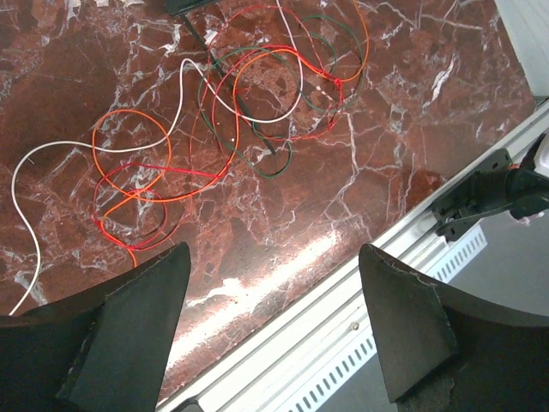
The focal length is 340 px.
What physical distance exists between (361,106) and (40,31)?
0.38 m

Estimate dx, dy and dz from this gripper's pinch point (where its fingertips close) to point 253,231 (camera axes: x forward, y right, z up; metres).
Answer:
(0.247, -0.020, -0.011)

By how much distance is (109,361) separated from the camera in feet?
0.25

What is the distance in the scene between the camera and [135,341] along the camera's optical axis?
0.09 m

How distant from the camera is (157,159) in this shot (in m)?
0.36

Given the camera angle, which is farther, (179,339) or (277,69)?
(277,69)

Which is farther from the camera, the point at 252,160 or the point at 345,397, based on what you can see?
the point at 345,397

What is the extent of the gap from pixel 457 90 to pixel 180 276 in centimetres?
57.0

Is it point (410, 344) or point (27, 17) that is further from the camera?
point (27, 17)

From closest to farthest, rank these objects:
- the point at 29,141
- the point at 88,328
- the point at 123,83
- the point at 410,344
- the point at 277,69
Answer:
the point at 88,328 → the point at 410,344 → the point at 29,141 → the point at 123,83 → the point at 277,69

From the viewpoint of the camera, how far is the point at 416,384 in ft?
0.29

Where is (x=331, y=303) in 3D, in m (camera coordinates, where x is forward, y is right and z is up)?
(0.431, 0.072, -0.124)

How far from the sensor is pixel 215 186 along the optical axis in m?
0.38

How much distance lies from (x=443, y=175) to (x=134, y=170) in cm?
44.4

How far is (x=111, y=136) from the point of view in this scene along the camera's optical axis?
344mm

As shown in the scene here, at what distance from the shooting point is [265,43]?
41.5 cm

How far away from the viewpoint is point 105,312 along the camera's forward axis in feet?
0.25

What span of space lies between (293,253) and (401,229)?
6.87 inches

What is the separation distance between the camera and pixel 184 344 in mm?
361

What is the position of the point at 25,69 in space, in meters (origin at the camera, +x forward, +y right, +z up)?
(0.318, -0.239, 0.131)

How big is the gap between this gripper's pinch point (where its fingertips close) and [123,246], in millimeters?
245

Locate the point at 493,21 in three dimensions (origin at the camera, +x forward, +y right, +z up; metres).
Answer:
(0.584, 0.384, 0.325)

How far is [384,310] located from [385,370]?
2.0 cm

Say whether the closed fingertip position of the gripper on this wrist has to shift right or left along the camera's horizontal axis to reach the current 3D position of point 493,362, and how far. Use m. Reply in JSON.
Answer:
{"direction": "right", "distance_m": 0.044}

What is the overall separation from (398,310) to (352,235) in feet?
1.16

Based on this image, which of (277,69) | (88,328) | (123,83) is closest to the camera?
(88,328)

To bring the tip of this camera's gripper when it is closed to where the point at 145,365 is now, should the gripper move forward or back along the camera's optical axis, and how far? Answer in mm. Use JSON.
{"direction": "back", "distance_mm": 52}
